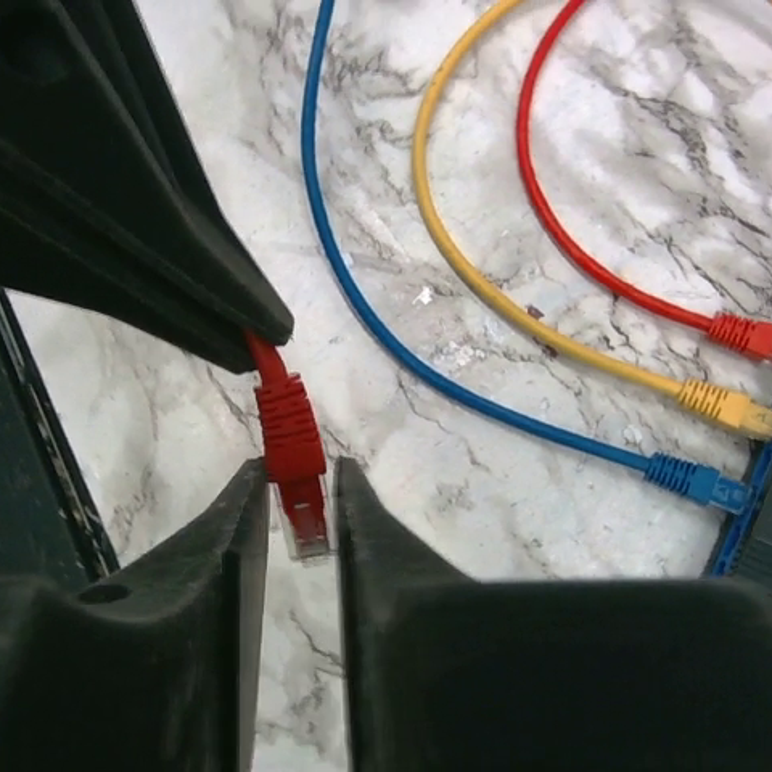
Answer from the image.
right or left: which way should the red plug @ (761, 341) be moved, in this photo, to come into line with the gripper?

left

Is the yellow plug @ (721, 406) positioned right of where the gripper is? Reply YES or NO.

YES

